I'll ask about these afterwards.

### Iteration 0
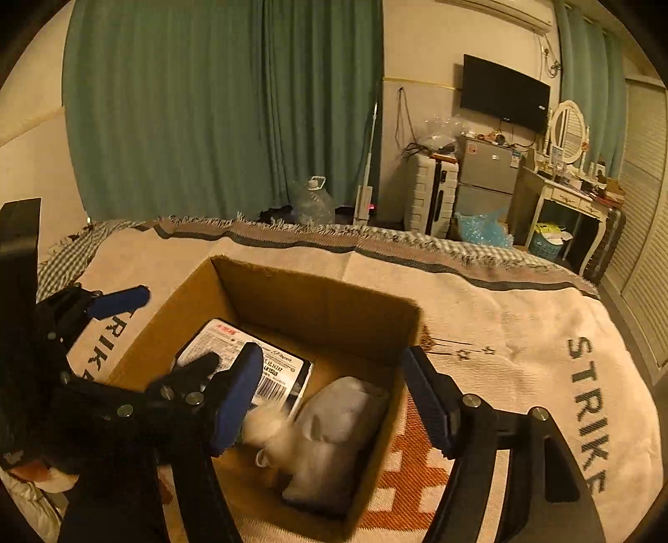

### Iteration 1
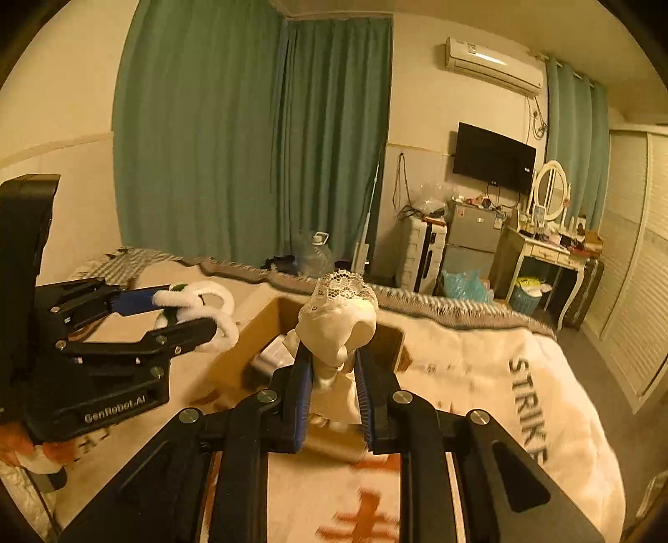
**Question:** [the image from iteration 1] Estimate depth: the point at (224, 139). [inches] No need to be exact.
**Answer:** about 52 inches

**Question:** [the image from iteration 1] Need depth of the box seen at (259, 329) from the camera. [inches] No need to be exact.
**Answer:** about 15 inches

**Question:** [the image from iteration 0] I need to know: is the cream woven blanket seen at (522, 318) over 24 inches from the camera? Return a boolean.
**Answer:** false

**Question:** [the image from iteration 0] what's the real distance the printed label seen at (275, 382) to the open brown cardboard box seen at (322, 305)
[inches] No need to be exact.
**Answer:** about 3 inches

